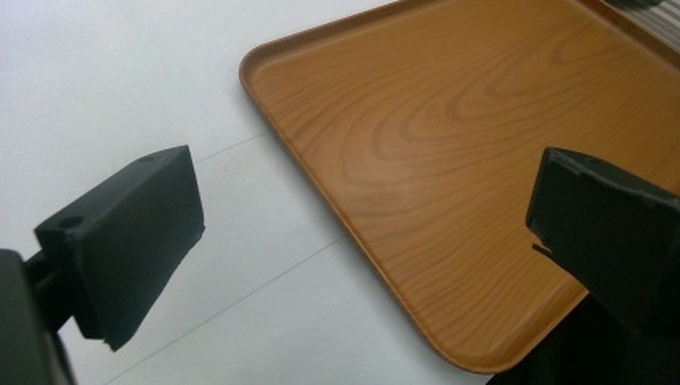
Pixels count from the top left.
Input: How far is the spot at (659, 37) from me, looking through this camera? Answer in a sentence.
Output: That's 339 mm.
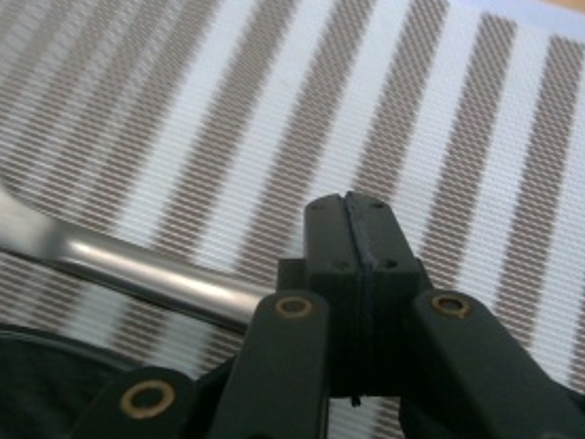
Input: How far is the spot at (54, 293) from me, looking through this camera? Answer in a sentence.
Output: That's 118 mm.
